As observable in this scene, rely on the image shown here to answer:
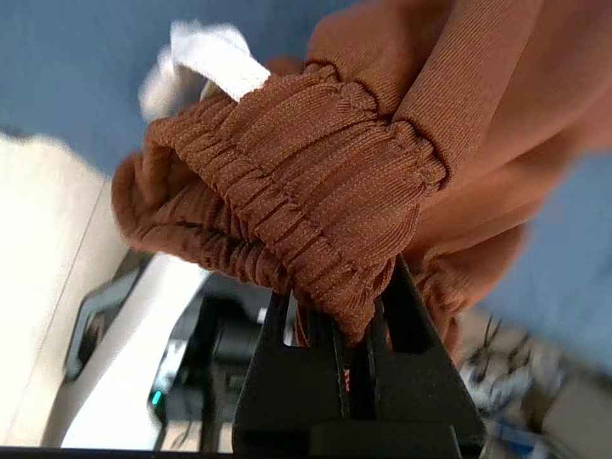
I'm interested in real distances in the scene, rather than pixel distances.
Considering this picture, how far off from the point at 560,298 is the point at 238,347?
0.523 meters

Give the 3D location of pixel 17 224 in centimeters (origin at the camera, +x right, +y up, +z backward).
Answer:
(-55.4, 1.0, -77.2)

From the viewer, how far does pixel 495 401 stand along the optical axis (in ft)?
4.351

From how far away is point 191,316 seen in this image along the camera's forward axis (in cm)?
71.4

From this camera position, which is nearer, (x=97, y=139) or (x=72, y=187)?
(x=97, y=139)

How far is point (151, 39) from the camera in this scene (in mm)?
232

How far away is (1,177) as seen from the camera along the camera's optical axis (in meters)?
0.739

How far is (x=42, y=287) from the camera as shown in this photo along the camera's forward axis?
2.709ft

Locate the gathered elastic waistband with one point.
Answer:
(300, 192)

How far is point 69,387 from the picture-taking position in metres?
0.656

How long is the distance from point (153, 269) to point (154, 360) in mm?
154

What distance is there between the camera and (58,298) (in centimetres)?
84.5

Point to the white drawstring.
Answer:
[216, 58]

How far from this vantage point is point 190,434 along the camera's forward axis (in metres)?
0.886

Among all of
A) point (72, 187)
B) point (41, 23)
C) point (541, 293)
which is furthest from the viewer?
point (72, 187)

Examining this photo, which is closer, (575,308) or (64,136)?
(64,136)

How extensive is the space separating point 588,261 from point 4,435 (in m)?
1.157

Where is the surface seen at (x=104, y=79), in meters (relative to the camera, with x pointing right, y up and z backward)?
(-0.118, 0.088, -0.238)

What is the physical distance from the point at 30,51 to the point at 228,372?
62.3 cm
